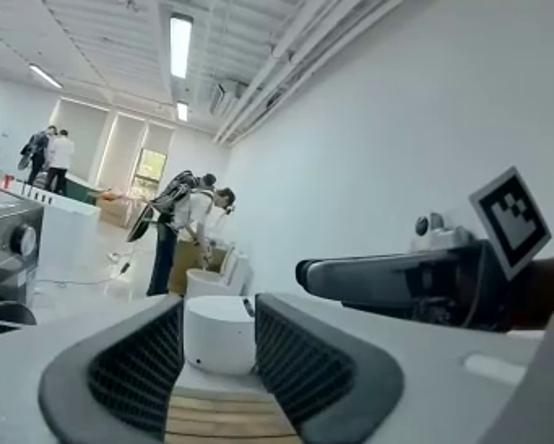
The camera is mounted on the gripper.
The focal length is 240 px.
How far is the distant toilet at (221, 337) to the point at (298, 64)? 231.9 centimeters.
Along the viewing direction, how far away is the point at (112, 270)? 261.8 centimeters.
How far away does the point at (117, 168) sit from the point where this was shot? 394.9 centimeters.
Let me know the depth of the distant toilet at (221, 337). 159.9 centimeters.
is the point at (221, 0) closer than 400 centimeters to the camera Yes.
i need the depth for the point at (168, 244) 214.9 centimeters.
